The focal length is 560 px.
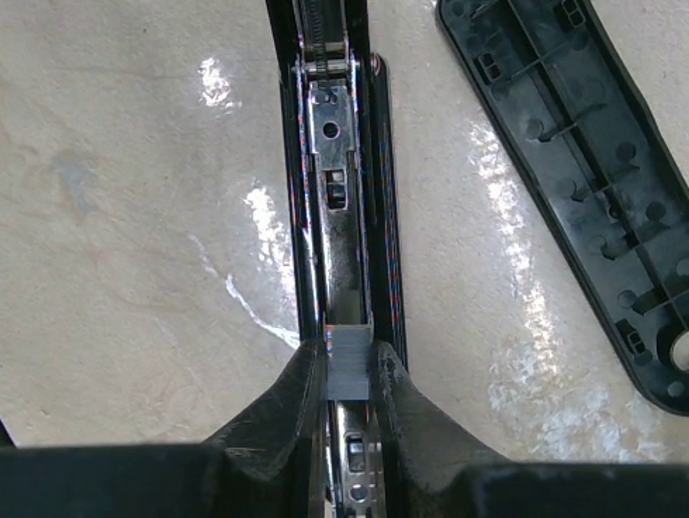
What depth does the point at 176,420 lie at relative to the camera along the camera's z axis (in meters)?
0.198

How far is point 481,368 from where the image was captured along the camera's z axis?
0.185m

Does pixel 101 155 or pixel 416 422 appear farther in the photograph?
pixel 101 155

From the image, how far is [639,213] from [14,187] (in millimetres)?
200

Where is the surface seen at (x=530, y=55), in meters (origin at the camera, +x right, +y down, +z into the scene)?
(0.054, -0.059, 0.161)

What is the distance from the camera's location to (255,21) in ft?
0.552

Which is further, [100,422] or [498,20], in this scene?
[100,422]

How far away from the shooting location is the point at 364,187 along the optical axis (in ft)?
0.497

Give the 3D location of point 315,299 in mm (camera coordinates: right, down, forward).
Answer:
(-8, 12, 158)

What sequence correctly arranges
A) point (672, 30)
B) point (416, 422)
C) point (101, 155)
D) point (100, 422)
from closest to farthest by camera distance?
1. point (416, 422)
2. point (672, 30)
3. point (101, 155)
4. point (100, 422)

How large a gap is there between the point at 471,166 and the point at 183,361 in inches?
4.61

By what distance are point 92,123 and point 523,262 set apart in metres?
0.145

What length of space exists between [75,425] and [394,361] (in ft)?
0.462

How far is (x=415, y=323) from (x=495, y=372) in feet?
0.106

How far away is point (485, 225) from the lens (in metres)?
0.175

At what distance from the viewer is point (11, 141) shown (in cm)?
18.2

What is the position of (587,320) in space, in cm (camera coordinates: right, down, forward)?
(8.0, 2.0, 17.9)

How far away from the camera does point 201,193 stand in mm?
180

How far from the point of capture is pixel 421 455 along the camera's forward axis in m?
0.073

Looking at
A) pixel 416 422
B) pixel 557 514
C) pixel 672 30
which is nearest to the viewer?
pixel 557 514

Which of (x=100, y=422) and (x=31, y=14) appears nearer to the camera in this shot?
(x=31, y=14)

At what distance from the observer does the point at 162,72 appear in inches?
6.83

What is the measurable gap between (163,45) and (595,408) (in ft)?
0.600
